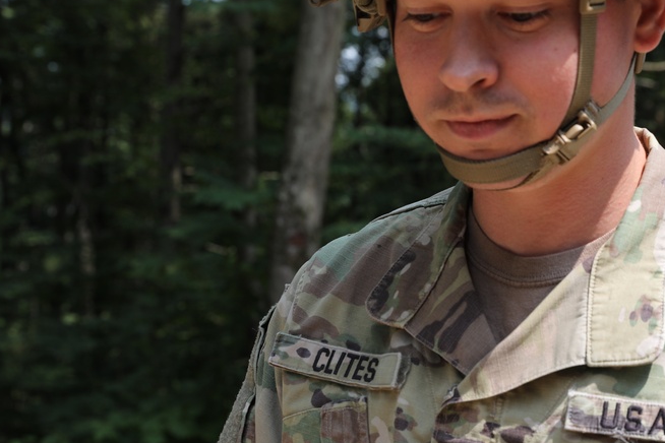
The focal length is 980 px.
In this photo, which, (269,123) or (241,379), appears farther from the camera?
(269,123)

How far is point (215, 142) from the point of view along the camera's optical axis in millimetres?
11317

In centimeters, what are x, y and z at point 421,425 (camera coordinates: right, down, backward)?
(15, 34, -164)

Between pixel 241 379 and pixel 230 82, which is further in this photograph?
pixel 230 82

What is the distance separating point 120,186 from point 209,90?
3.96 m

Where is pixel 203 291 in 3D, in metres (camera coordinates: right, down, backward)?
(-0.95, 0.52, -7.32)

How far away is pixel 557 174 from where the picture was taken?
1561mm

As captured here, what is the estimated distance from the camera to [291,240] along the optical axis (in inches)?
252

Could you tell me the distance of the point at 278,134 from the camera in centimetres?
911

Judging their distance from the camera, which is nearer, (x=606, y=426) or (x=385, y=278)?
(x=606, y=426)

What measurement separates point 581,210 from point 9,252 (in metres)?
9.38

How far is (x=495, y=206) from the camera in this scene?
66.4 inches

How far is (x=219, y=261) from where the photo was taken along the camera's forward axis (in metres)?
7.38

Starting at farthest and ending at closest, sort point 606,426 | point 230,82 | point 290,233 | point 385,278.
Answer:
point 230,82 → point 290,233 → point 385,278 → point 606,426

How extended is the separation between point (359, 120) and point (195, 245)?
2.01 metres

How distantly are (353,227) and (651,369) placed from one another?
483cm

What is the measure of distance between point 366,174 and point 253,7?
1406 millimetres

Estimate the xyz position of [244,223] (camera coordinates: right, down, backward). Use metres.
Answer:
(-0.65, 0.01, -7.35)

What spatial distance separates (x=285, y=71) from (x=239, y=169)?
1207mm

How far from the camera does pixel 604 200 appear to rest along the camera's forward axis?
162 cm

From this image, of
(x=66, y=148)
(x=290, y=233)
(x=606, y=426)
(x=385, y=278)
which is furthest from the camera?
(x=66, y=148)

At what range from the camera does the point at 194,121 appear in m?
11.5

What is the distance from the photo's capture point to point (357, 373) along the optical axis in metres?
1.73
